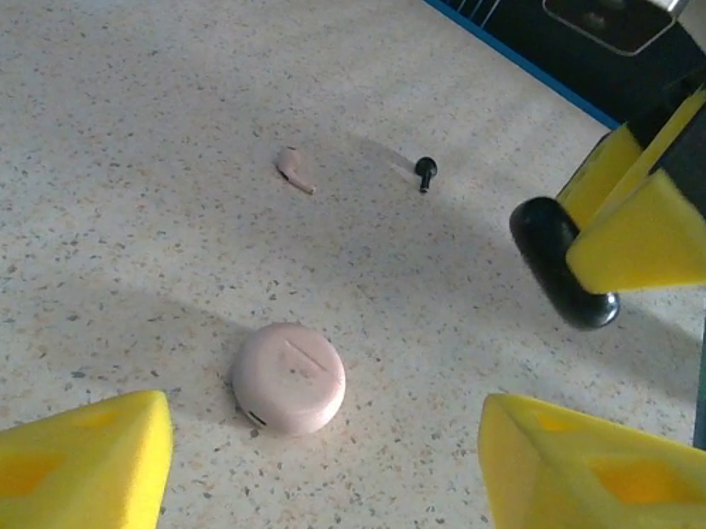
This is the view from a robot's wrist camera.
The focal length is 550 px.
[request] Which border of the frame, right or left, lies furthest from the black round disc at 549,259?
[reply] left
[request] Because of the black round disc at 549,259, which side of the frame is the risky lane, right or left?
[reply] right
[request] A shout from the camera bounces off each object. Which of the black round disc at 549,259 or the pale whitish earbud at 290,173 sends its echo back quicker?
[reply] the black round disc
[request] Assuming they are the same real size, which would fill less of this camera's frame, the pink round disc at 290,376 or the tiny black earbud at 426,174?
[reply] the tiny black earbud
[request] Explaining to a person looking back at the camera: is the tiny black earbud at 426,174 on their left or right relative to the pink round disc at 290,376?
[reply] left
